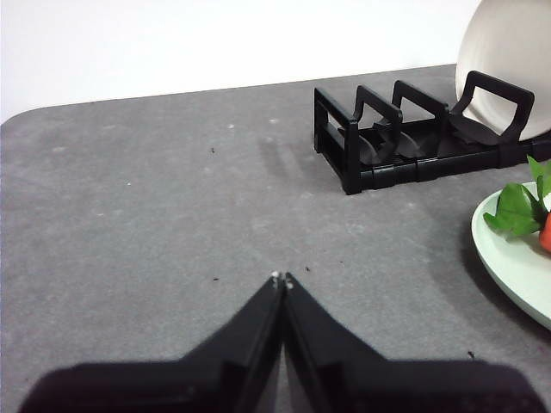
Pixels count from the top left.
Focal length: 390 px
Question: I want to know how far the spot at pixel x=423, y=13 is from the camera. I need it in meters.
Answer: Estimated at 0.748m.

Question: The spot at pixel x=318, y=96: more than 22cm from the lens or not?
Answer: Yes.

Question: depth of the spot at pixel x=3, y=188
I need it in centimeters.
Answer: 44.7cm, roughly.

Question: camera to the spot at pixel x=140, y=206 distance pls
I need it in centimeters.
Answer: 40.1cm.

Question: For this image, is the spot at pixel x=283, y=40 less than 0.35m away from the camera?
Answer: No.

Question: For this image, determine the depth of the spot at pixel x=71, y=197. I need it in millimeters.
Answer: I'd estimate 421mm.

